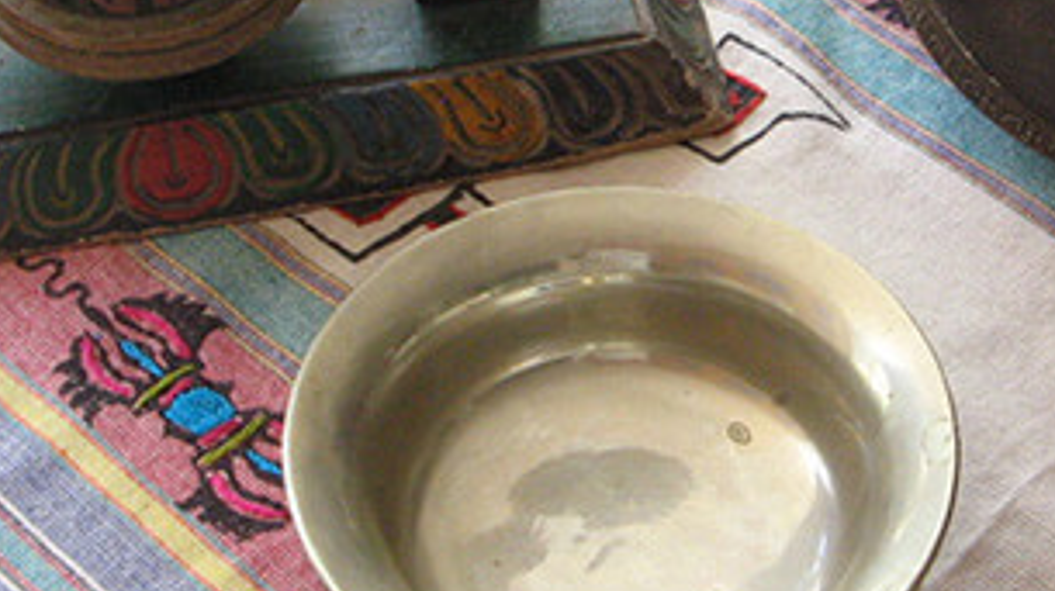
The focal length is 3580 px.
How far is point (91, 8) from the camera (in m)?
0.736
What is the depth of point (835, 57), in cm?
81.7
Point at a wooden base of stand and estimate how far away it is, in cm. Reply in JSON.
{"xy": [174, 133], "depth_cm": 76.1}
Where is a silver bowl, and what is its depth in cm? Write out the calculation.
Location: (617, 478)
Opposite edges: (285, 478), (949, 471)
Apparent size = √((949 − 285)² + (478 − 471)²) = 664 px
Actual size ≈ 12.8 cm
Depth = focal length × actual size ÷ apparent size = 3580 × 12.8 ÷ 664 = 69.0 cm
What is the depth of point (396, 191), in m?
0.780
